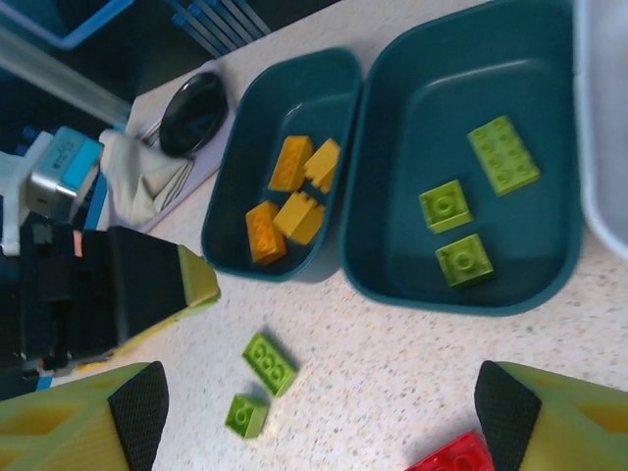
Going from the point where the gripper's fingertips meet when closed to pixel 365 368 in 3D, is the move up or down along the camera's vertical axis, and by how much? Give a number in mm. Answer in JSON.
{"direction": "down", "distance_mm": 79}

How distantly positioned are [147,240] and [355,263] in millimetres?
173

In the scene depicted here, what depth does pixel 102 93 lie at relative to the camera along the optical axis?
770 millimetres

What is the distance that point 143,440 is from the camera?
8.3 cm

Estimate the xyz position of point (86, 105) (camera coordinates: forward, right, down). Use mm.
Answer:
(758, -456, -267)

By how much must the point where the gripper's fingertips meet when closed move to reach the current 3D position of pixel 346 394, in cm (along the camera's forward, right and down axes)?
(24.6, 2.6, 10.3)

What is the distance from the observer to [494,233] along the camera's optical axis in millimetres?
305

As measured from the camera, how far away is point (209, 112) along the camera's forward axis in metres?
0.582

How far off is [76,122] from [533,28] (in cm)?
79.5

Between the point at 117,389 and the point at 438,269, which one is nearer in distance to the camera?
the point at 117,389

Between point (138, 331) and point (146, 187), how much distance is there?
448mm

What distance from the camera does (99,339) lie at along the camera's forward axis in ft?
0.570

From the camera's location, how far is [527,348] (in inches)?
10.73

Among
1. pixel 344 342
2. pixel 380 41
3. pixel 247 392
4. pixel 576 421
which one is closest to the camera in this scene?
pixel 576 421

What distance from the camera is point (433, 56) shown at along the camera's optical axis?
0.349m

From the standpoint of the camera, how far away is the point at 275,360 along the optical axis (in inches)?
15.07

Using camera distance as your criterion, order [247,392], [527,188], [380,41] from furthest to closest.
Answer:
[380,41] > [247,392] > [527,188]

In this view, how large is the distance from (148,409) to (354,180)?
10.52 inches

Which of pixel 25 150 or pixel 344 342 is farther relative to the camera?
pixel 25 150

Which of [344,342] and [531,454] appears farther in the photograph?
[344,342]

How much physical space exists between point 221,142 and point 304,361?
1.119 ft

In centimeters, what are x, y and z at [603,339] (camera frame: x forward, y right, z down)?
(25.0, 19.0, 6.5)

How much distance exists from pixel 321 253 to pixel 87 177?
18.1 centimetres

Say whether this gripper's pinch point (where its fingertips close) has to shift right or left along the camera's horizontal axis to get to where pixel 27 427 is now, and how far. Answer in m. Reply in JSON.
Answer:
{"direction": "left", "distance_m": 0.054}

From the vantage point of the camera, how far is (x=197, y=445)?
41.8 cm

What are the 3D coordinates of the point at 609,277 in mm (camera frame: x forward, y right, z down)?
(258, 200, 26)

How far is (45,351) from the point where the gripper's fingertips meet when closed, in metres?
0.123
